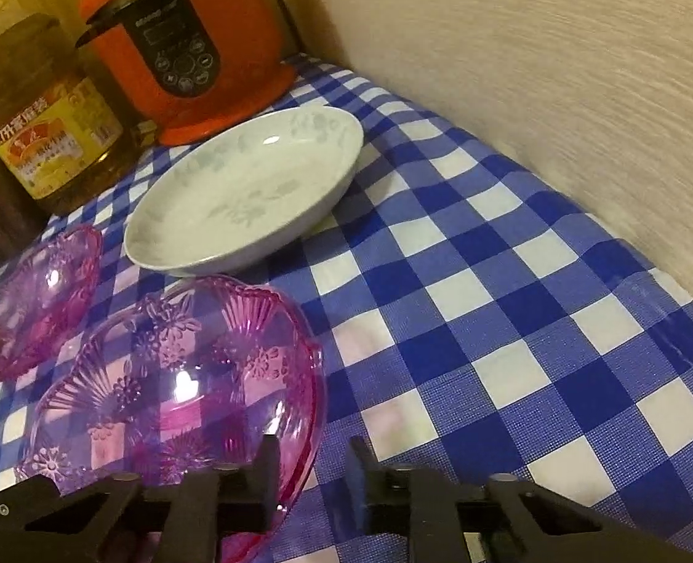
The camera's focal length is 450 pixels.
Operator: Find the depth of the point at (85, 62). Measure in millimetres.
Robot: It's about 525 millimetres away.
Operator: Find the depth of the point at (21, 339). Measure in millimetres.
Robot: It's about 365 millimetres away.
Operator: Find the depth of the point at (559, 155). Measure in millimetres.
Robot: It's about 261 millimetres away.
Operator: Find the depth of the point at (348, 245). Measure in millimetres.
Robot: It's about 292 millimetres away.
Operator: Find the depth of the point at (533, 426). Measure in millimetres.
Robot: It's about 174 millimetres away.
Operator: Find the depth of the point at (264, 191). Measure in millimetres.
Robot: It's about 366 millimetres away.
